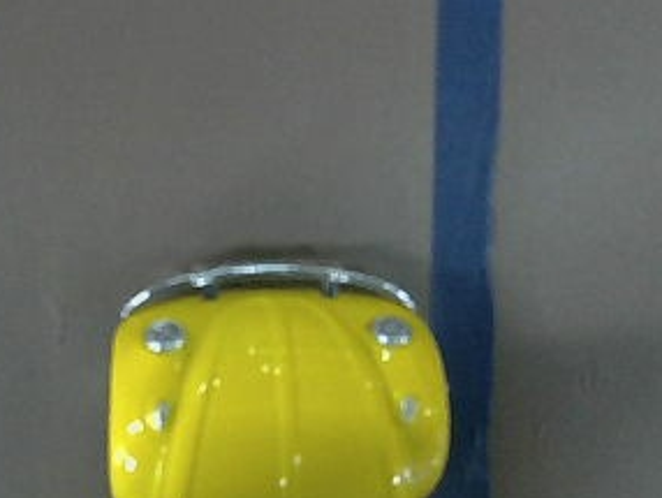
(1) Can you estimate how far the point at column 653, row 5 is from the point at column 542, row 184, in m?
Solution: Close to 0.032 meters.
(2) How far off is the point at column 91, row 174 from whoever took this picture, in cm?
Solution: I'd say 15.8 centimeters.
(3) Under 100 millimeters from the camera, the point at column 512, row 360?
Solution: No
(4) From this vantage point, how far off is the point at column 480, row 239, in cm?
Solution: Approximately 17.1 centimeters.
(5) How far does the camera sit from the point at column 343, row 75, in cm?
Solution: Maybe 16.3 centimeters.
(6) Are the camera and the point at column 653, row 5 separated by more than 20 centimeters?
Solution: No
